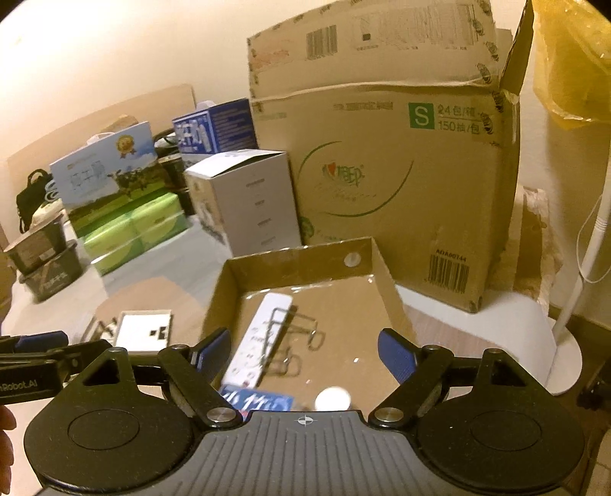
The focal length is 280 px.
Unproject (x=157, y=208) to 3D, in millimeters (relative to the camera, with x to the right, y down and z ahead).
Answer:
(-345, -131, 603)

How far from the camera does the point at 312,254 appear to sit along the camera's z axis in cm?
39.7

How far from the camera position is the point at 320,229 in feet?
1.53

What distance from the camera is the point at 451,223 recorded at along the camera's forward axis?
0.29 metres

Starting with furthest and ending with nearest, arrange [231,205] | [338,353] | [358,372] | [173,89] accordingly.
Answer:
[173,89] > [231,205] > [338,353] > [358,372]

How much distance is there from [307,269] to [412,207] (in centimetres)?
17.1

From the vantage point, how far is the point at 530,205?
0.53 metres

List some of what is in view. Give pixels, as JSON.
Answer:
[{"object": "bent wire rack", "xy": [272, 322]}, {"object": "shallow cardboard tray", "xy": [376, 263]}]

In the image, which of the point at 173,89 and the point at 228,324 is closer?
the point at 228,324

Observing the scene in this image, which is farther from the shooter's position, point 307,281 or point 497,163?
point 307,281

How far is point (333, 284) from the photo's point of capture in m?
0.41

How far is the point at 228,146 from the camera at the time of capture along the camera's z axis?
0.49 metres

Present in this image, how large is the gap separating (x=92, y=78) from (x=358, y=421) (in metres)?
2.01

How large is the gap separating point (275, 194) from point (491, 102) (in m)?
0.33

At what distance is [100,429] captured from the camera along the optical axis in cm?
4.2

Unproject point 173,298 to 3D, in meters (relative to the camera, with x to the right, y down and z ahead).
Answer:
(-0.222, 0.058, 0.447)

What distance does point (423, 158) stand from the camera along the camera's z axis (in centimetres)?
27.4

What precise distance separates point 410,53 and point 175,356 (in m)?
0.32
